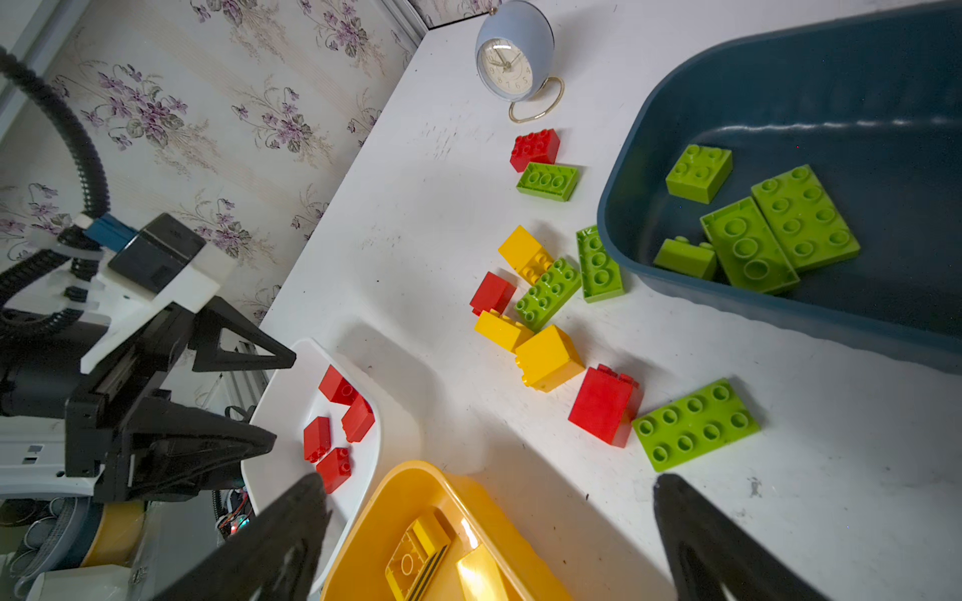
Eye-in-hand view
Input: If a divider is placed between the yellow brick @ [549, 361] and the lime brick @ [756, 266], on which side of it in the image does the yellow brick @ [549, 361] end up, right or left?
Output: left
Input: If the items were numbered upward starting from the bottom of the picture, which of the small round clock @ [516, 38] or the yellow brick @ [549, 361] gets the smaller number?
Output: the yellow brick
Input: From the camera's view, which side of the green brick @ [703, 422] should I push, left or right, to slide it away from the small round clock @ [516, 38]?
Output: left
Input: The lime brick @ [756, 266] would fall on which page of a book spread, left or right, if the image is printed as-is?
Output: right
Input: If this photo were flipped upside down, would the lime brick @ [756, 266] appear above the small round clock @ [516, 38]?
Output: yes
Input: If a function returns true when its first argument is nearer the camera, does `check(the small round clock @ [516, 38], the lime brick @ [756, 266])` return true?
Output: no
